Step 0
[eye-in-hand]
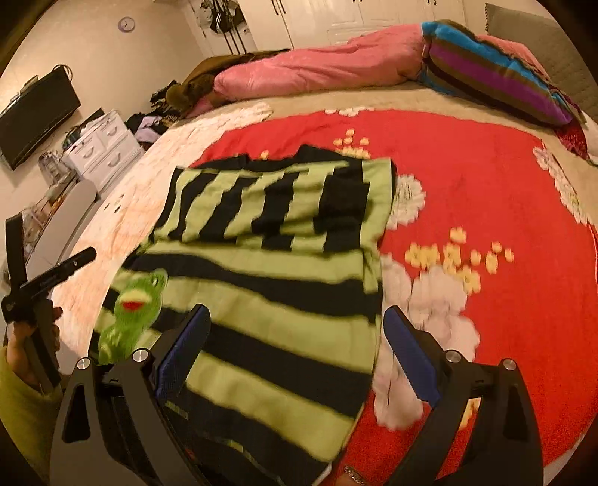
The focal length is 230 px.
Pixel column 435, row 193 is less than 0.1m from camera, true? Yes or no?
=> no
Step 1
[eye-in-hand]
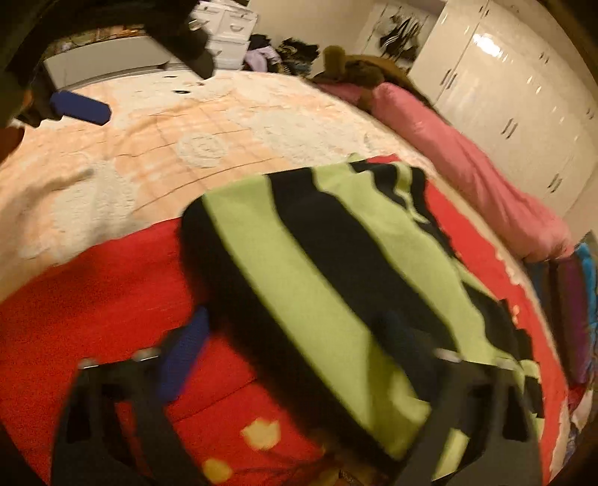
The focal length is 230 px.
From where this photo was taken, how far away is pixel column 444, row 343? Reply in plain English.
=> Roughly 0.102m.
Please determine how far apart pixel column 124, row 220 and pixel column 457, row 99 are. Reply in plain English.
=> I get 2.675m.
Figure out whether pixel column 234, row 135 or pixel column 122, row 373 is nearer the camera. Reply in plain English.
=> Pretty sure it's pixel column 122, row 373.
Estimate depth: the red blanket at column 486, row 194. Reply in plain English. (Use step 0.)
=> 0.244m, roughly.
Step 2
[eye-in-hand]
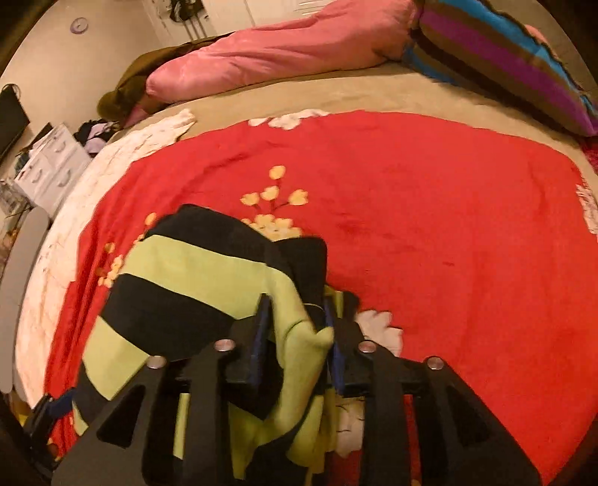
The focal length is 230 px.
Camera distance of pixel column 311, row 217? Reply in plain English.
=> It's roughly 0.196m from the lens.
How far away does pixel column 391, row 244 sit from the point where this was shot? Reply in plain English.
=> Roughly 0.165m.
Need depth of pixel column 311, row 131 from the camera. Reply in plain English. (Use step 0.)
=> It's roughly 0.449m from the lens.
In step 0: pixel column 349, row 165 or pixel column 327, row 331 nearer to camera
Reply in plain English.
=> Pretty sure it's pixel column 327, row 331.
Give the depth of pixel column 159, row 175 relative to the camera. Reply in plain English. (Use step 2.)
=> Around 0.299m.
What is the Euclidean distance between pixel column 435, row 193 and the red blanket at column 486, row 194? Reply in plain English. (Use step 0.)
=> About 0.088m apart.
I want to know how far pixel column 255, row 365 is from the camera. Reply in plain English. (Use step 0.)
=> Somewhere near 0.193m.
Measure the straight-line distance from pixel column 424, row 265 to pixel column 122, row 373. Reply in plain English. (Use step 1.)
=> I get 0.160m.
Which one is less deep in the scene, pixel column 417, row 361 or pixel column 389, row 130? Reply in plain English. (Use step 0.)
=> Pixel column 417, row 361 is the nearer one.
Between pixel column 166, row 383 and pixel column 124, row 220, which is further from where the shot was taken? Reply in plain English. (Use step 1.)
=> The farther one is pixel column 124, row 220.
